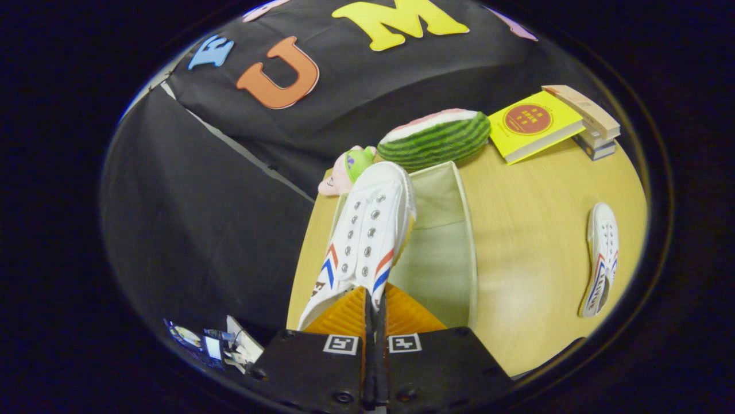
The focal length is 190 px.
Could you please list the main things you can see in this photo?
There are two white shoes, a pale box, a watermelon-like plush, a small pink and green plush, some books, large colourful letters and a gripper on or around a wooden table.
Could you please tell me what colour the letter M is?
Yellow
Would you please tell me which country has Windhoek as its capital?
Namibia
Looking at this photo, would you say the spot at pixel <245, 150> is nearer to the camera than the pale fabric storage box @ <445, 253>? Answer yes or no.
no
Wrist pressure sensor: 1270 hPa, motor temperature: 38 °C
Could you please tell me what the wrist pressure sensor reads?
1270 hPa
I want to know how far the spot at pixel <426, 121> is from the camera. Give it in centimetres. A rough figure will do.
Looks like 36 cm.
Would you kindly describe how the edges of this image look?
Dark, with a round fisheye border
